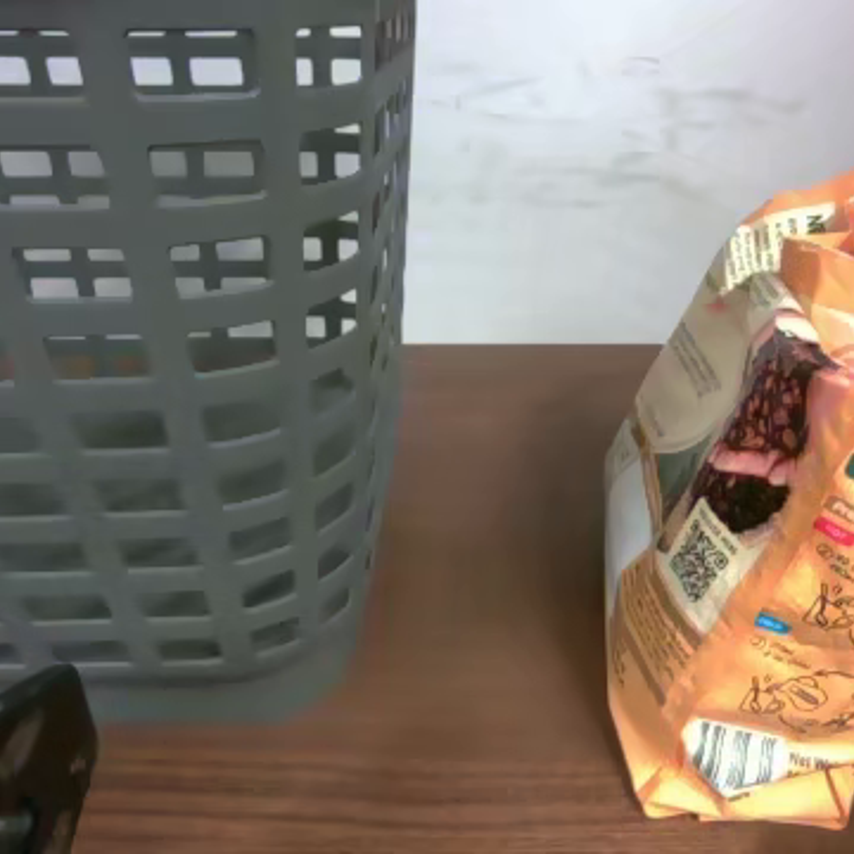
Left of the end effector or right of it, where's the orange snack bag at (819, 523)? Right.
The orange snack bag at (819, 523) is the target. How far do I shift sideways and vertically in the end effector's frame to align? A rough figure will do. Right 0.09 m, down 0.04 m.
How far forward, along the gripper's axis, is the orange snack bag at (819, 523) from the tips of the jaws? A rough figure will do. Around 0.11 m.
